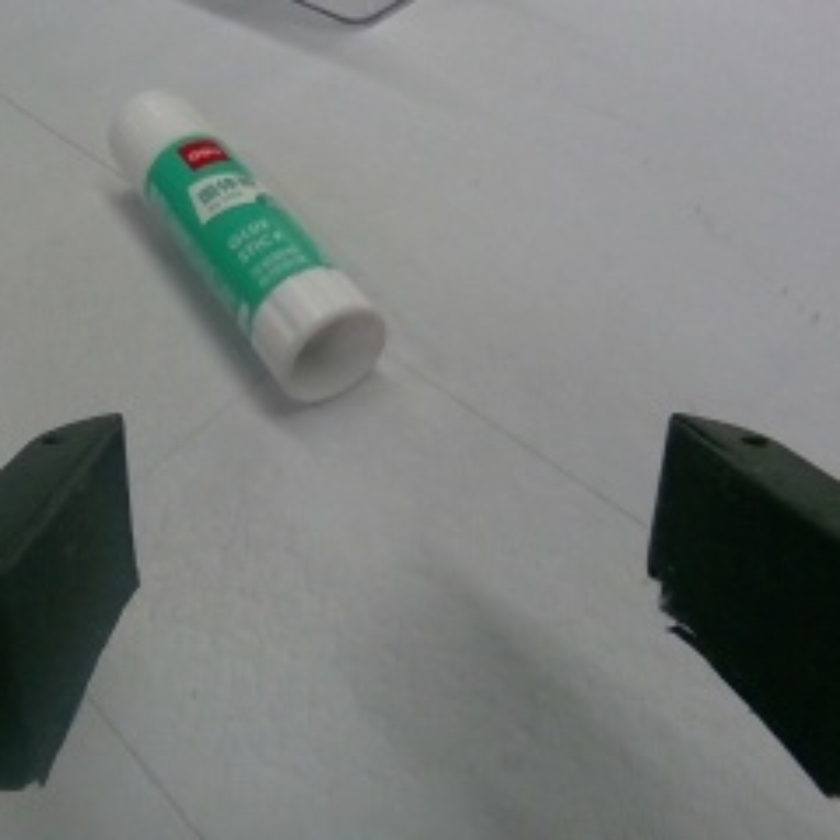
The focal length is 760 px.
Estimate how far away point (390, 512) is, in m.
0.15
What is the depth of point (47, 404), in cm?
17.4
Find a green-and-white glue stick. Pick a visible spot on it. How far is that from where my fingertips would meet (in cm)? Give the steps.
Where the fingertips would meet: pixel (384, 463), depth ≈ 11.2 cm
Green-and-white glue stick: pixel (250, 239), depth ≈ 16.3 cm
Ahead = object depth − fingertip depth = 16.3 − 11.2 = 5.1 cm
Right of the fingertips ≈ -2.5 cm
Down from the fingertips ≈ -4.5 cm
Total distance = √(ahead² + right² + down²) = √(5.1² + (-2.5)² + (-4.5)²) = 7.2 cm
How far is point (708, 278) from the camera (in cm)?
18.2
